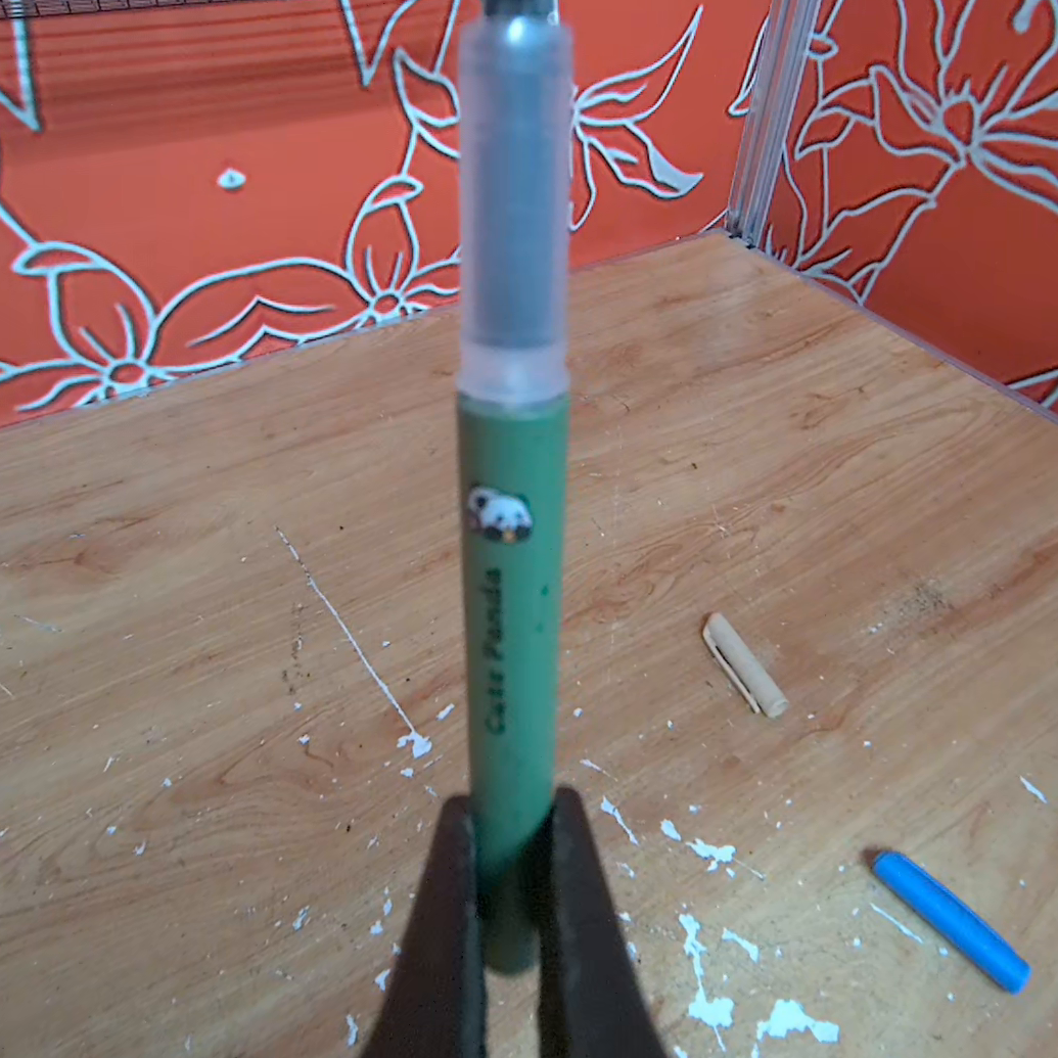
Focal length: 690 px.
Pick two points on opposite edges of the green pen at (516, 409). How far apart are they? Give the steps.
True size: about 1.1 cm
Edges: (458, 409), (568, 410)
Size in the image = sqrt((568 - 458)^2 + (410 - 409)^2) = 110 px
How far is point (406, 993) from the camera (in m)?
0.064
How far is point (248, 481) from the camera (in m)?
0.482
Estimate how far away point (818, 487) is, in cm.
48.6
